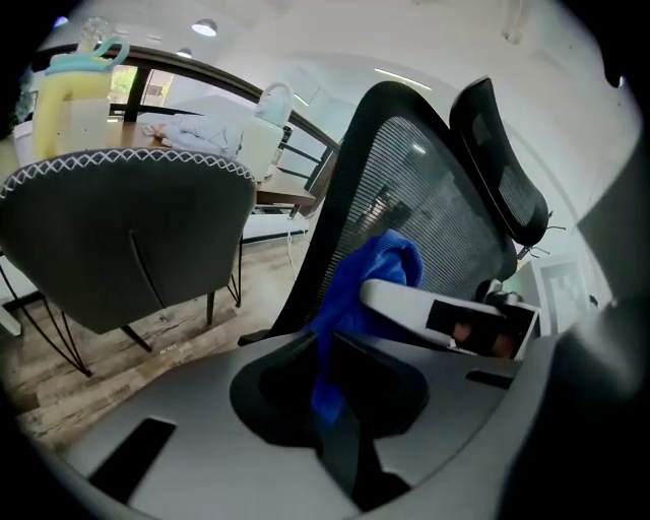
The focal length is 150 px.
The spot at pixel x=370, y=182 lies at roughly 16.9 centimetres from the camera.
The straight-line distance between the spot at pixel x=301, y=123 and the spot at pixel x=370, y=182 is 107.2 centimetres.
Taking the spot at pixel x=395, y=181 as the reference, the spot at pixel x=247, y=248 is farther away by 98.1 centimetres.
Checking the spot at pixel x=282, y=211 against the spot at pixel x=384, y=277, the farther from the camera turns out to be the spot at pixel x=282, y=211.
